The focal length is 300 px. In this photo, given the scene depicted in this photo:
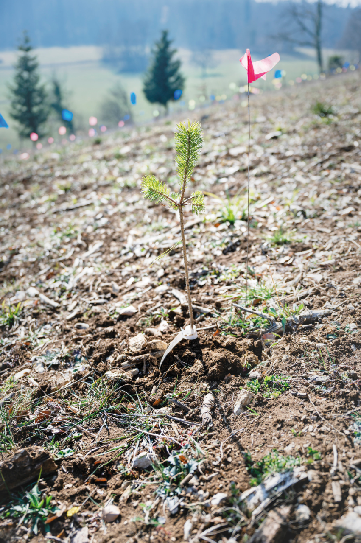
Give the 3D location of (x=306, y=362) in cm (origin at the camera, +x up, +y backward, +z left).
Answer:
(-60, -199, -84)

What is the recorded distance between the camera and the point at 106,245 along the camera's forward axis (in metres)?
4.18

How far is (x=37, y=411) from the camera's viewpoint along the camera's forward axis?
6.85 feet

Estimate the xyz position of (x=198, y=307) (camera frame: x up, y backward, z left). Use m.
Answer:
(-0.32, -2.68, -0.16)

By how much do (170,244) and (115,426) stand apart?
2.27m

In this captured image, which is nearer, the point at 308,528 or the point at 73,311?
the point at 308,528

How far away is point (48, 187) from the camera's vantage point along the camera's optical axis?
734cm

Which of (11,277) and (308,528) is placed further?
(11,277)

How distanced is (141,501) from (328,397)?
1187 millimetres

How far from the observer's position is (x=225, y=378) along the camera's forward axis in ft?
6.79

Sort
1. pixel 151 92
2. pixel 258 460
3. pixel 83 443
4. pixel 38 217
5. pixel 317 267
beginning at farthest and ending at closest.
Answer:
pixel 151 92 > pixel 38 217 > pixel 317 267 > pixel 83 443 > pixel 258 460

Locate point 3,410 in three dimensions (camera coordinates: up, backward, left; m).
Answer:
(-0.97, -2.07, 1.23)

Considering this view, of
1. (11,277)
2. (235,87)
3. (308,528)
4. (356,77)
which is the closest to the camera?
(308,528)

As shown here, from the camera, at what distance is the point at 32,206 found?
6.40 metres

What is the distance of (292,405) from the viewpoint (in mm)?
1782

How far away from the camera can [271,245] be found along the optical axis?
3266 mm

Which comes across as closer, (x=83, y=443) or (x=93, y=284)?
(x=83, y=443)

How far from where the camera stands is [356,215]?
3434 millimetres

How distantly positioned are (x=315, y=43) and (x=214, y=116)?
73.4ft

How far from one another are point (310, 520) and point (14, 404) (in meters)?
1.94

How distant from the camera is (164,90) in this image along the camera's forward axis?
25.1 meters

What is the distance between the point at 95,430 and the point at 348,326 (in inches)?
74.1

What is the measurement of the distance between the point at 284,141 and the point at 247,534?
21.7 feet
